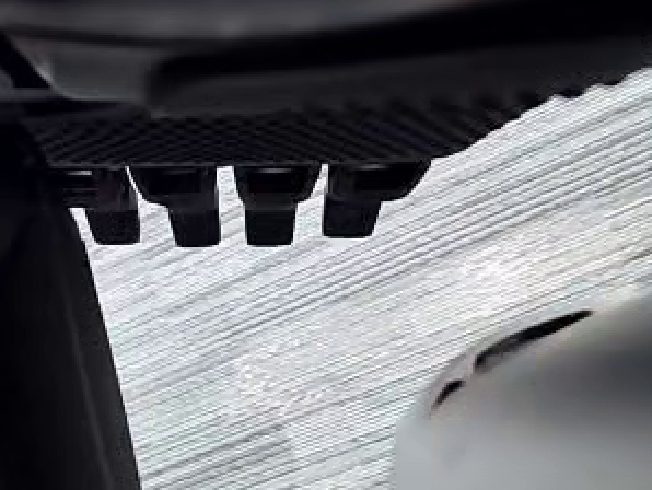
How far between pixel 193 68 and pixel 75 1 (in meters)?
0.011

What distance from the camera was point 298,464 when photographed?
553mm

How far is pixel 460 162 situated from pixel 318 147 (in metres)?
0.531

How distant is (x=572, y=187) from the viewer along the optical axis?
0.576 metres

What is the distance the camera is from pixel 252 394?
0.573m

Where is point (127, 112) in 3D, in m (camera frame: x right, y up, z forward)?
(-0.019, 0.013, 0.063)

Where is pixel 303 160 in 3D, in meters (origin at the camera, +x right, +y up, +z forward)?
(-0.003, 0.010, 0.085)

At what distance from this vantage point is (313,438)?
556 mm

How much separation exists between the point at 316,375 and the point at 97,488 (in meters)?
0.514

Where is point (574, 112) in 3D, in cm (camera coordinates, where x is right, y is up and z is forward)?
(19.3, 10.3, 59.2)

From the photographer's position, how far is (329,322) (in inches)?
22.74

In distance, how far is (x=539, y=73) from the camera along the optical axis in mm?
62

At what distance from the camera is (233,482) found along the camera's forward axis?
557 mm

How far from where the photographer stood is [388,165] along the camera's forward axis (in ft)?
0.325

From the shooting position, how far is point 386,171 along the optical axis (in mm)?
106

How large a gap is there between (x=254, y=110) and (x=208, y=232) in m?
0.080
